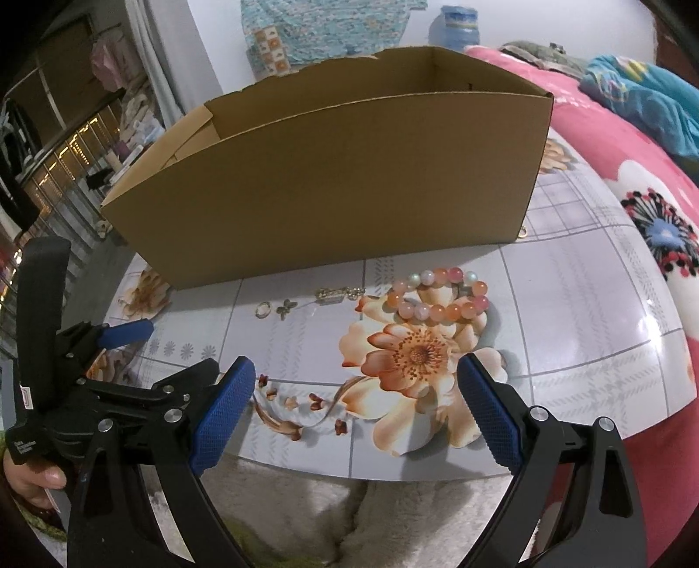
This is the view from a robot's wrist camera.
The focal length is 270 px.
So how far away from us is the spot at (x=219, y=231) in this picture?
156 mm, roughly.
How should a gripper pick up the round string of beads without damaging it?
pinch gently, lift without pulling
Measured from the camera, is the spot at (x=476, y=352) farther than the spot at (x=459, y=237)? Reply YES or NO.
NO
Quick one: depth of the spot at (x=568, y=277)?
Maybe 143 mm.
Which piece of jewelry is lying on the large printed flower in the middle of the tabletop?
the beaded bracelet
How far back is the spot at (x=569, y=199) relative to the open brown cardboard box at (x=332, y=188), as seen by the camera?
Looks like 37 mm.
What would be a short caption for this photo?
Jewelry laid out for sorting
